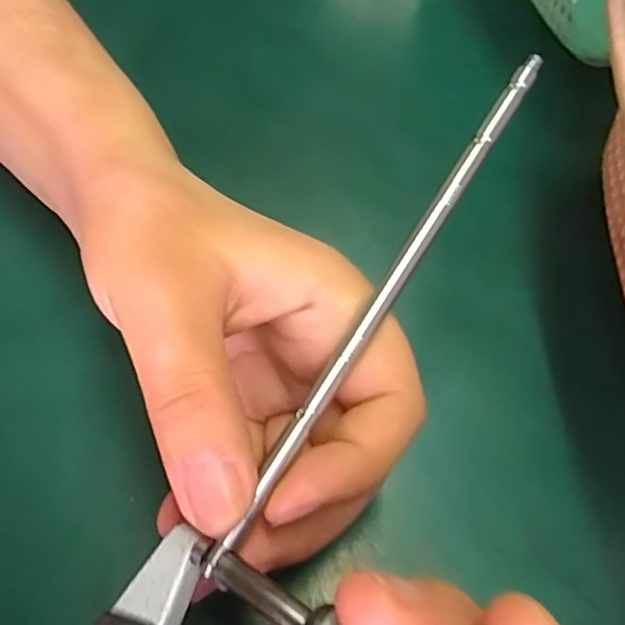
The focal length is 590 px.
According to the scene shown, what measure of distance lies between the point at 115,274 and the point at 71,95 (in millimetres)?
83

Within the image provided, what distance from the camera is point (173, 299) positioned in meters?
0.131

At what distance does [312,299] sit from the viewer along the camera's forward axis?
149mm

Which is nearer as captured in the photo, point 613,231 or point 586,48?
point 613,231

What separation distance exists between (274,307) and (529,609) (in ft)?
0.281

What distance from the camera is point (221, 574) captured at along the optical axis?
12.3 cm

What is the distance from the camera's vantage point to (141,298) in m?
0.131

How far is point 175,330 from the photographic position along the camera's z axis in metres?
0.129

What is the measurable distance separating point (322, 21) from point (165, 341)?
56.7cm

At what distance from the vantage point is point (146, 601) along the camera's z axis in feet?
0.424

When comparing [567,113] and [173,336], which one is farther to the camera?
[567,113]

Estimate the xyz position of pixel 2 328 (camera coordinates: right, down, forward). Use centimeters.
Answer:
(-11.0, 0.6, 21.0)

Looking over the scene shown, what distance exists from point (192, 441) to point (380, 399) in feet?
0.146

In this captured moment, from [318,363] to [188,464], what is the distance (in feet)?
0.137

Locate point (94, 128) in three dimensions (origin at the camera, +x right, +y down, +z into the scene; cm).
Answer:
(-6.4, -5.4, 17.3)

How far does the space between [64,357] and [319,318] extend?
0.107 metres

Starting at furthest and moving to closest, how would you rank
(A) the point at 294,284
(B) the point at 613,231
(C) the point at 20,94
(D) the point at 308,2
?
(D) the point at 308,2
(B) the point at 613,231
(C) the point at 20,94
(A) the point at 294,284

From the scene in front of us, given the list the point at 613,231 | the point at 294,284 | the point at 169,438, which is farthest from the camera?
the point at 613,231

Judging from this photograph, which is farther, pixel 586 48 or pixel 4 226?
pixel 586 48

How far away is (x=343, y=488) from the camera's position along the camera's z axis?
0.130 metres

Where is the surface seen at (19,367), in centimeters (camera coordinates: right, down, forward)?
(-10.1, 1.9, 20.4)

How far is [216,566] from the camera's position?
124mm

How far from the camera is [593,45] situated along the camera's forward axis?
27.9cm
